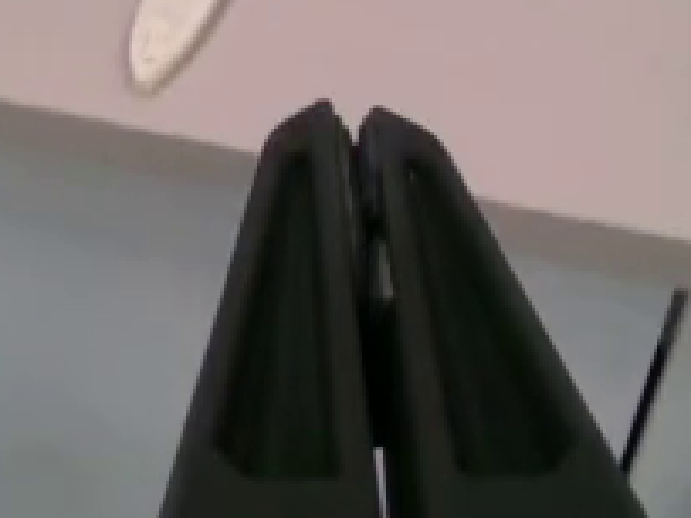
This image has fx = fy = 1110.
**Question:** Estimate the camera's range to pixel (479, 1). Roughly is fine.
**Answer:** Around 39cm.

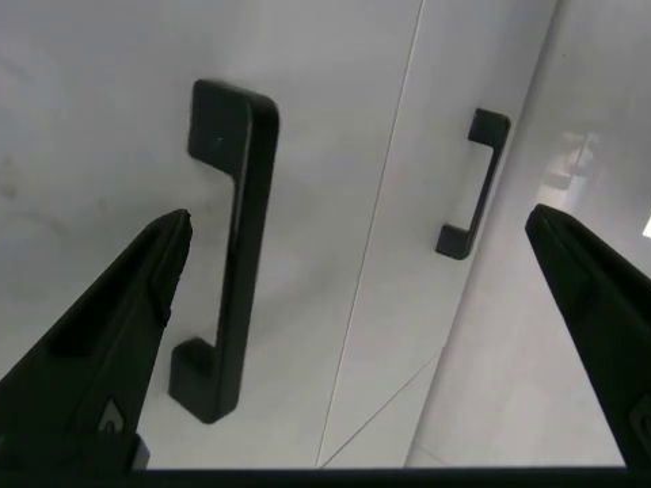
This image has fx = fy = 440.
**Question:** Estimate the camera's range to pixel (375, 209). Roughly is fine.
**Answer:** Around 23cm.

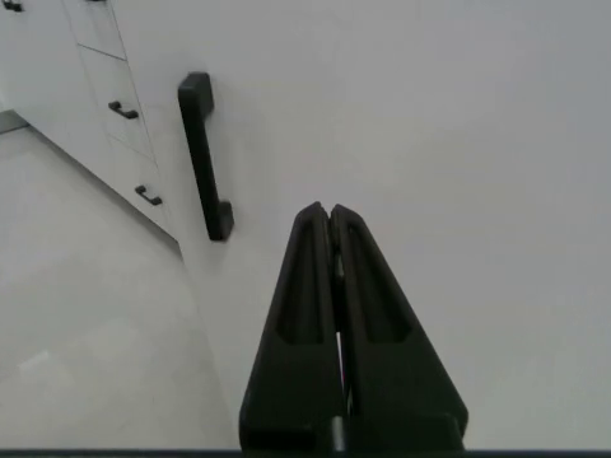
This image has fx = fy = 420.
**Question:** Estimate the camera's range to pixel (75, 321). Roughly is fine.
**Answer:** Around 93cm.

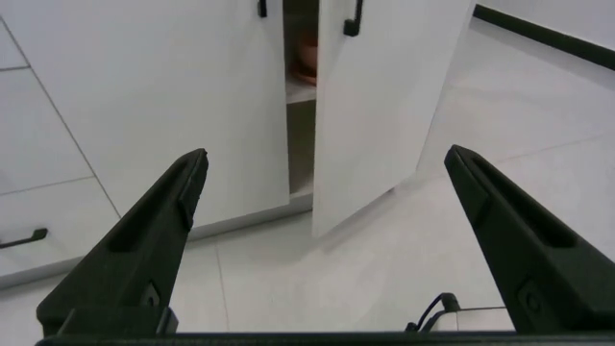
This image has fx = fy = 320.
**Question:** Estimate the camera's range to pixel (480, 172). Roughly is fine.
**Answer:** Around 11cm.

